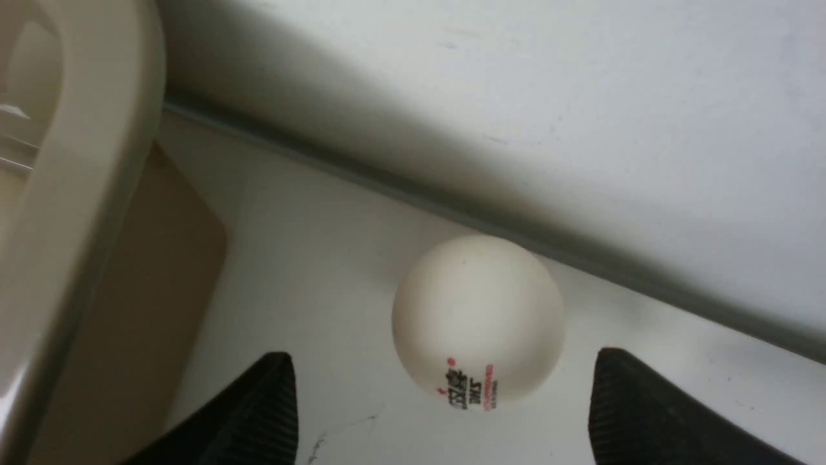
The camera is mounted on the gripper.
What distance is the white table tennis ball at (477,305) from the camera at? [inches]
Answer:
4.6 in from the camera.
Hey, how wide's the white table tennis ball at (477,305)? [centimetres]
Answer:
It's about 3.8 cm across.
